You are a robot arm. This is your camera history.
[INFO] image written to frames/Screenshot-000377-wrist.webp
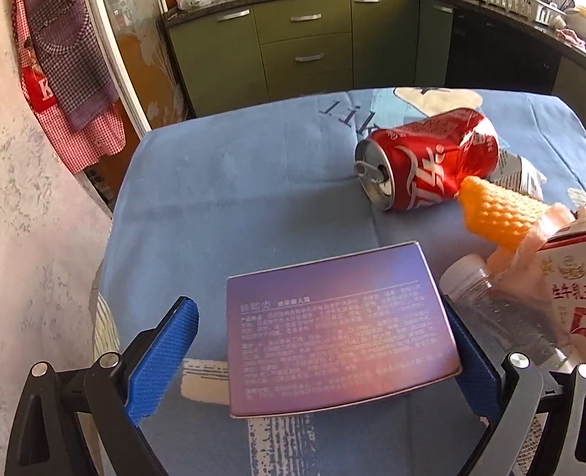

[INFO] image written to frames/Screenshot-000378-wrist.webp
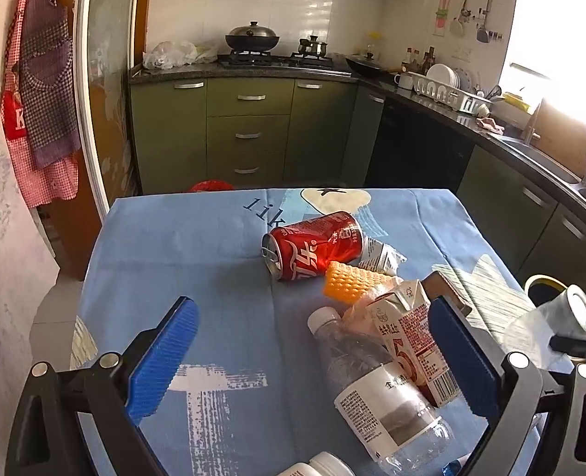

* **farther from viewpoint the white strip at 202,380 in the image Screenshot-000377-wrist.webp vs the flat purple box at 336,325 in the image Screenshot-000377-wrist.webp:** white strip
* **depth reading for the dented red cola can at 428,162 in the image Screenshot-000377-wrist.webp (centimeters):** 16.7
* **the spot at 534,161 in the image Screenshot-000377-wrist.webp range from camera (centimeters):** 22.3
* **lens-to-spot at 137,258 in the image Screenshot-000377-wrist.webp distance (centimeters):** 21.6
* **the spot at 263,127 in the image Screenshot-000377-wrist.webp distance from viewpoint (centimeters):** 27.9
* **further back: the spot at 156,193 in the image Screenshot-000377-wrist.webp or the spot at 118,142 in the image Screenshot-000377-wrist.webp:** spot at 118,142 in the image Screenshot-000377-wrist.webp
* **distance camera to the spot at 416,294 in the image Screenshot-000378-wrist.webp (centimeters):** 21.6
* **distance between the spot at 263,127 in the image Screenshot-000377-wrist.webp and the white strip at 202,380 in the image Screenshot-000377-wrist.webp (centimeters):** 24.0
